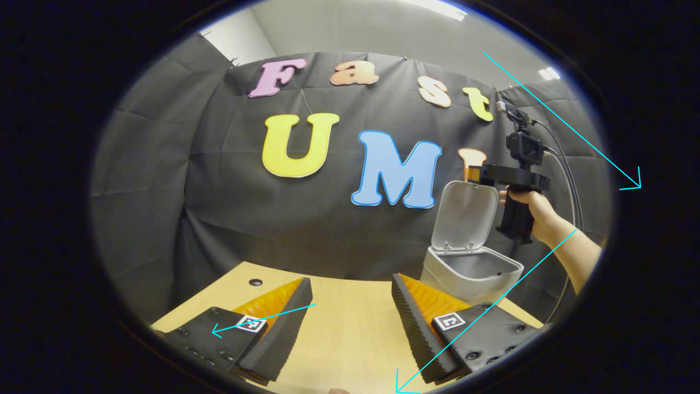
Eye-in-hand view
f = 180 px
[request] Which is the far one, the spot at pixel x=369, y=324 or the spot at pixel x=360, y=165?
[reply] spot at pixel x=360, y=165
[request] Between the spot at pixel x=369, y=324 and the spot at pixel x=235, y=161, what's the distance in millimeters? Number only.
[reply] 889
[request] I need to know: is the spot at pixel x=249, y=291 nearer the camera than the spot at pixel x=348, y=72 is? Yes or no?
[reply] Yes.
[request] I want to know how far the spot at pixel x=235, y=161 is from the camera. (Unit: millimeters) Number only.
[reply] 656
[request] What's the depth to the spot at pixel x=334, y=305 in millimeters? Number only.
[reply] 507
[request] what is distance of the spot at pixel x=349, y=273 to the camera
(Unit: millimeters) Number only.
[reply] 703
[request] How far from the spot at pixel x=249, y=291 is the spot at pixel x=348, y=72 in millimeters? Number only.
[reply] 1127
